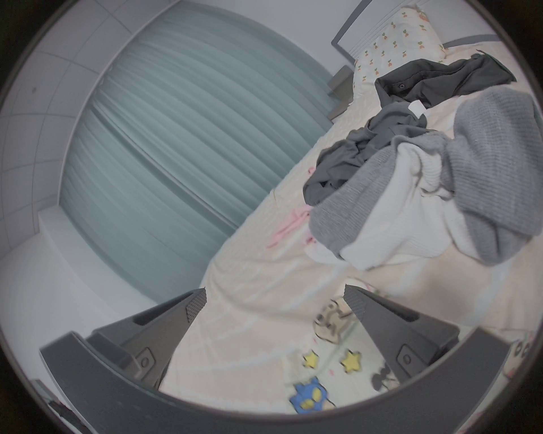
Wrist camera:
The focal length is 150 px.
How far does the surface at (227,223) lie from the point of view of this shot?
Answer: approx. 127.0 centimetres
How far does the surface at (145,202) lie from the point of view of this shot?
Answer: approx. 113.5 centimetres
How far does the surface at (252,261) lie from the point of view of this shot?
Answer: approx. 45.3 centimetres
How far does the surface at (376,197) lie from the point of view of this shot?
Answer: approx. 13.1 centimetres
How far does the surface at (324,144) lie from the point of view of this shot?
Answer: approx. 66.6 centimetres
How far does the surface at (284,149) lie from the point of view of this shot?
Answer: approx. 115.0 centimetres
